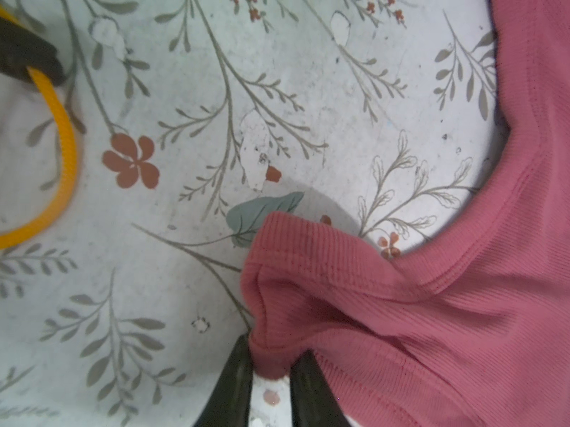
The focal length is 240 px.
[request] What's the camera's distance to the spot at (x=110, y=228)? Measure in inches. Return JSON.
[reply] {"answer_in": 3.1}
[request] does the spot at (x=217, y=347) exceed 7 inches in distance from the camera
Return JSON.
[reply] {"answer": false}
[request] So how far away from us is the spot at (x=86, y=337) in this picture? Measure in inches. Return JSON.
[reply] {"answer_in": 3.1}
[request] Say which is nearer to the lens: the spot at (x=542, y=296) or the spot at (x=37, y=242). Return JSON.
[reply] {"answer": "spot at (x=37, y=242)"}
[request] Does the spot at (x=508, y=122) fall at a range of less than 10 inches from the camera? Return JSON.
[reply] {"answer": true}
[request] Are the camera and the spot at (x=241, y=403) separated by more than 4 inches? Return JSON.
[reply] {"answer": false}
